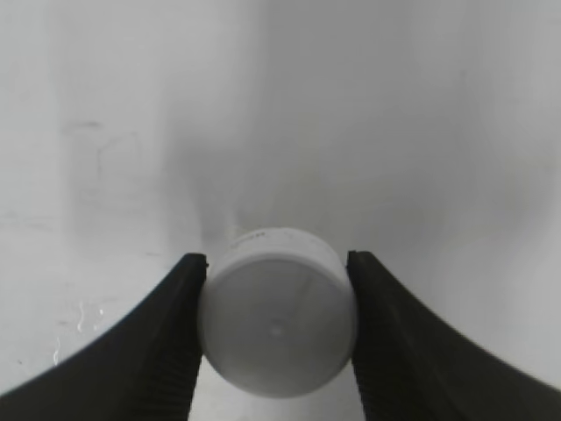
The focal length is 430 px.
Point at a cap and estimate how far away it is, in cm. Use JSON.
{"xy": [278, 324], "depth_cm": 10.2}
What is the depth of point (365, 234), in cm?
12.2
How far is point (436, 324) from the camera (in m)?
0.08
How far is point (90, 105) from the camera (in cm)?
11.3
